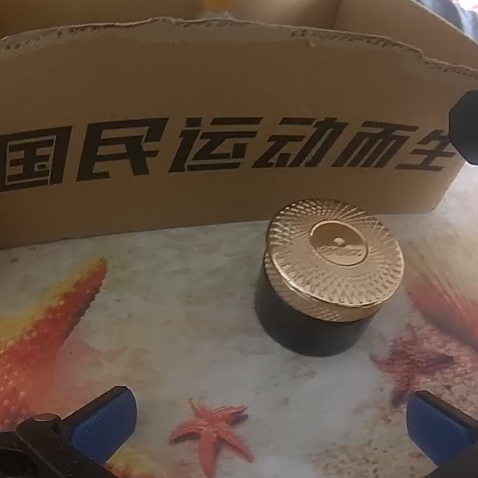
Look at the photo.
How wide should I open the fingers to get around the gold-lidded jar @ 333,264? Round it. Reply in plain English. The estimated width of the gold-lidded jar @ 333,264 is 5 cm.
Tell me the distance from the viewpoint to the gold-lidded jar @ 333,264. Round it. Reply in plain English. The range from the camera to the gold-lidded jar @ 333,264 is 15 cm.
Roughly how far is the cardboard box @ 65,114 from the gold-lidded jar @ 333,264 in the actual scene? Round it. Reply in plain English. Going straight from the cardboard box @ 65,114 to the gold-lidded jar @ 333,264 covers 11 cm.
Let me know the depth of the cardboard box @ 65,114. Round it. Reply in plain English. Looking through the camera, the cardboard box @ 65,114 is about 13 cm away.
